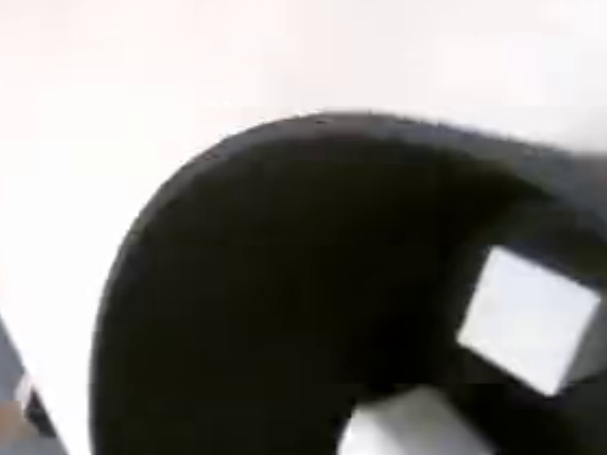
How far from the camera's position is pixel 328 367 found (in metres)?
0.18

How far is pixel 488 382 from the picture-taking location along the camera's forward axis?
17.9 cm

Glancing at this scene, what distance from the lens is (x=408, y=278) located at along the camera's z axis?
0.18 m

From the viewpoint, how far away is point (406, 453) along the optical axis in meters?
0.17

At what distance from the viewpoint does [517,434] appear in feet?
0.58

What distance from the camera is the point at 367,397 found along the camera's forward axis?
0.614 feet

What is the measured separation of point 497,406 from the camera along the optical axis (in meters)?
0.18

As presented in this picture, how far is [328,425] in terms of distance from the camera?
0.607ft
